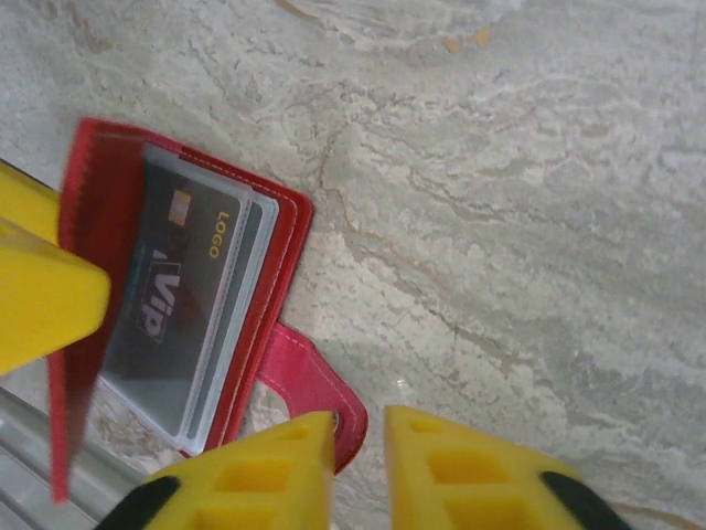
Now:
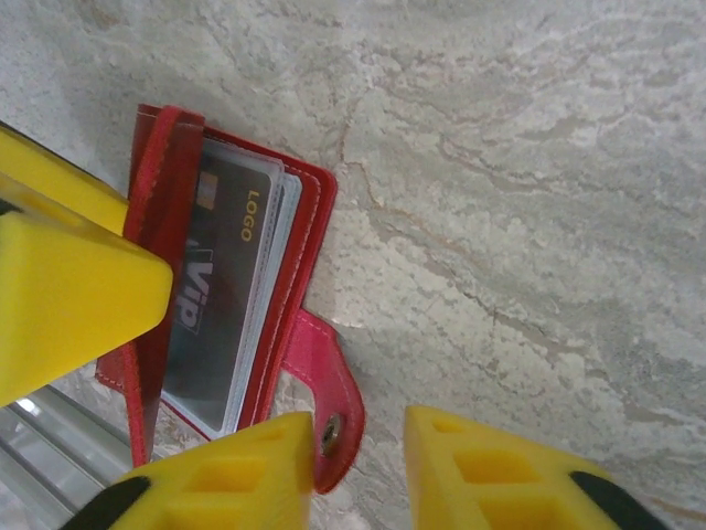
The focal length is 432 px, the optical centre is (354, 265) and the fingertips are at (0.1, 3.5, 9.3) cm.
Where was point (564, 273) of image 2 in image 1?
[516, 293]
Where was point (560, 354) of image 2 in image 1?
[513, 366]
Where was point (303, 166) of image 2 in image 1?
[282, 190]
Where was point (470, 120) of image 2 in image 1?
[436, 156]
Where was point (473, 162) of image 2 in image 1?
[439, 193]
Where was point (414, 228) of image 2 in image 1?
[385, 250]
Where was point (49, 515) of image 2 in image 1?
out of view
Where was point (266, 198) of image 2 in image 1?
[235, 219]
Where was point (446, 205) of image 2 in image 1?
[414, 231]
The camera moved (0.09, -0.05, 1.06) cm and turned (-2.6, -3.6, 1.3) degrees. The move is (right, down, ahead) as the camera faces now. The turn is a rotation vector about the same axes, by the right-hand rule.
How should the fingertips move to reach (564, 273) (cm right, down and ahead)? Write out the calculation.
In image 1: (516, 293)
Lens distortion: small
Corrected for the turn = (516, 293) rotated by (2.6, 3.6, -1.3) degrees = (548, 270)
Disparity in x = 548 − 564 = -16 px
Pixels from centre = 548 − 354 = 194 px
Depth = (focal length × move right − pixels from centre × move ahead) ÷ disparity = (432 × 0.09 − 194 × 1.06) ÷ (-16) = (38.88 − 205.64) ÷ (-16) = -166.76 ÷ (-16) = 10.4 cm
Right of the camera = (x − centre x) × depth ÷ focal length = (564 − 354) × 10.4 ÷ 432 = 5.1 cm
Down from the camera = (y − centre y) × depth ÷ focal length = (273 − 265) × 10.4 ÷ 432 = 0.2 cm
Offset = (right, down, depth) − fingertips = (5.1, 0.2, 10.4) − (0.1, 3.5, 9.3) = (5.0, -3.3, 1.1) cm
Between the fingers? no
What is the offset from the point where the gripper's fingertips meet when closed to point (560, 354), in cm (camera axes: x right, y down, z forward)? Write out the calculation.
In image 1: (513, 366)
Lens distortion: small, but the point shifts too little to triangulate reliably
Depth ≈ 9.8 cm
Right of the camera = (x − centre x) × depth ÷ focal length = (560 − 354) × 9.8 ÷ 432 = 4.7 cm
Down from the camera = (y − centre y) × depth ÷ focal length = (354 − 265) × 9.8 ÷ 432 = 2.0 cm
Offset = (right, down, depth) − fingertips = (4.7, 2.0, 9.8) − (0.1, 3.5, 9.3) = (4.6, -1.5, 0.5) cm
Between the fingers? maybe
